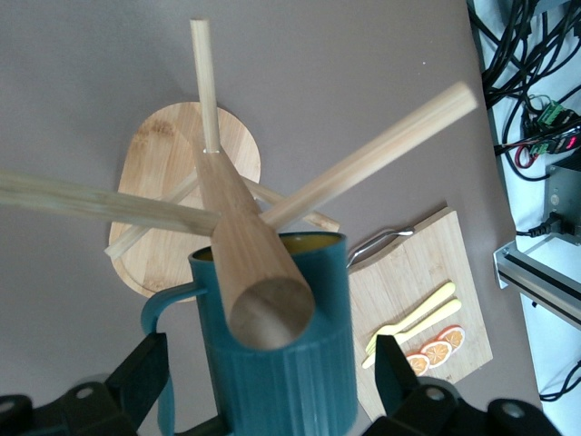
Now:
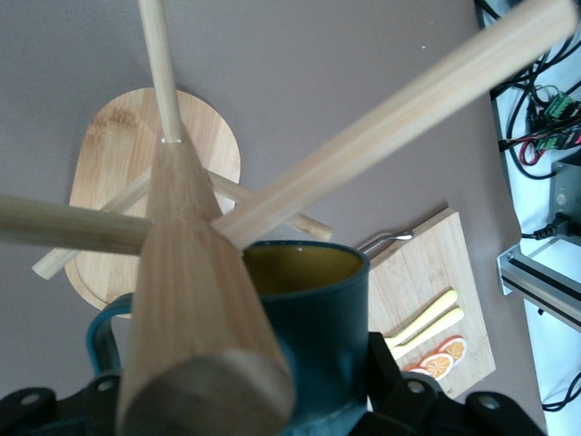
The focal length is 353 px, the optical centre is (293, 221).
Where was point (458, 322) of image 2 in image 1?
[457, 312]
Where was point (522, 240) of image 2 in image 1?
[517, 237]
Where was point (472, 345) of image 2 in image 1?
[470, 334]
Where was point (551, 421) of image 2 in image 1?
[548, 410]
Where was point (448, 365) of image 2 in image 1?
[447, 352]
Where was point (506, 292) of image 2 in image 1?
[502, 286]
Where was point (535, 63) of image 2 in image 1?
[528, 75]
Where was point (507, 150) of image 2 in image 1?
[503, 154]
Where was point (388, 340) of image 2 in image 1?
[391, 327]
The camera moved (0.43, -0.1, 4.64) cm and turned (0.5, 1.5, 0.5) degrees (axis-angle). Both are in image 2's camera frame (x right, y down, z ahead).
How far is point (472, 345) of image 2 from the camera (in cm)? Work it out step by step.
Same point in image 1: (470, 334)
Lens distortion: small
Without the rotation = (470, 334) rotated by (-0.5, -1.5, -0.5) degrees = (460, 334)
Parallax in x = 460 − 472 = -12 px
Pixels from centre = 460 − 293 = 167 px
Depth = (focal length × move right − pixels from centre × move ahead) / parallax = (353 × 0.43 − 167 × 4.64) / (-12) = (151.79 − 774.88) / (-12) = -623.09 / (-12) = 51.9 cm
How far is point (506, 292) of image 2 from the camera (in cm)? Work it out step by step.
Same point in image 1: (502, 286)
Lens distortion: small
Without the rotation = (502, 286) rotated by (-0.5, -1.5, -0.5) degrees = (491, 286)
Parallax in x = 491 − 506 = -15 px
Pixels from centre = 491 − 293 = 198 px
Depth = (focal length × move right − pixels from centre × move ahead) / parallax = (353 × 0.43 − 198 × 4.64) / (-15) = (151.79 − 918.72) / (-15) = -766.93 / (-15) = 51.1 cm
